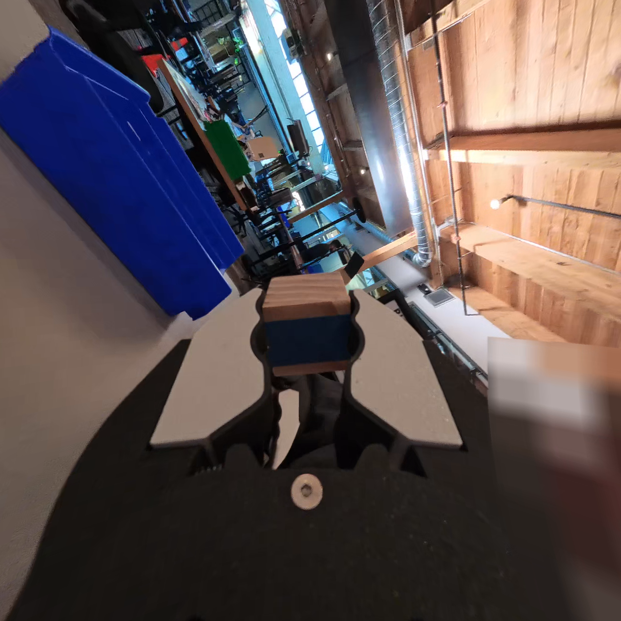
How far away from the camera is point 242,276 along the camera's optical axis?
3.538 meters

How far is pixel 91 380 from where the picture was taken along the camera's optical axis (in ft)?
0.736

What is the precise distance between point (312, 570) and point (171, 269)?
1.158 feet

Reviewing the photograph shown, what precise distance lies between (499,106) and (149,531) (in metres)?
4.069

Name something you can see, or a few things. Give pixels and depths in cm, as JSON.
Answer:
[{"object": "metal duct", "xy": [399, 141], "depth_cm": 343.3}]

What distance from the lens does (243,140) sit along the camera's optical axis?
2525mm

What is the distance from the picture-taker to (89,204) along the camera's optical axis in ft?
0.954

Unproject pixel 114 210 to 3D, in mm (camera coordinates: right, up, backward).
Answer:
(-221, 113, -294)

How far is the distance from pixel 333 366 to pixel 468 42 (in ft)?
13.829

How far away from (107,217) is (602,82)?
3.344 m

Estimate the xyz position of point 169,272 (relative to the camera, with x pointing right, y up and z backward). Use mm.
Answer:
(-180, 49, -334)

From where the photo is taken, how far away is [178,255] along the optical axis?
12.70 inches

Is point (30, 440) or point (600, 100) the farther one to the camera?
point (600, 100)

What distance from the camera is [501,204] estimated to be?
3339 millimetres

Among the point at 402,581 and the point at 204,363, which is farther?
the point at 204,363

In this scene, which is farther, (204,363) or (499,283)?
(499,283)

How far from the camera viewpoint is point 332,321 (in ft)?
0.385

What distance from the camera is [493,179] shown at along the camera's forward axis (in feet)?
10.717
